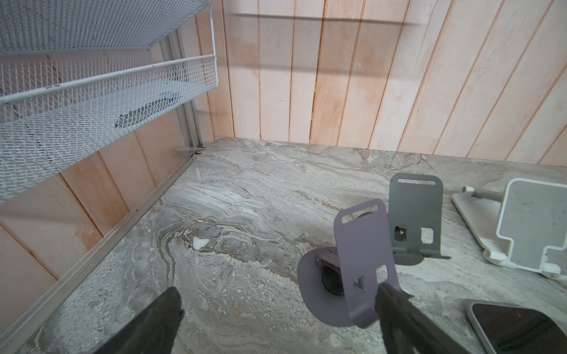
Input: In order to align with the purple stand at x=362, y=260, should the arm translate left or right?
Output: right
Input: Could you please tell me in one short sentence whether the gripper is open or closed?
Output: The gripper is open.
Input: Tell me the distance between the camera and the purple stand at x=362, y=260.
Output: about 16.6 cm
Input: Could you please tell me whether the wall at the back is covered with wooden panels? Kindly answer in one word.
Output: Yes
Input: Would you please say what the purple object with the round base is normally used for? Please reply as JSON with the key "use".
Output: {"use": "holding up a phone or tablet"}
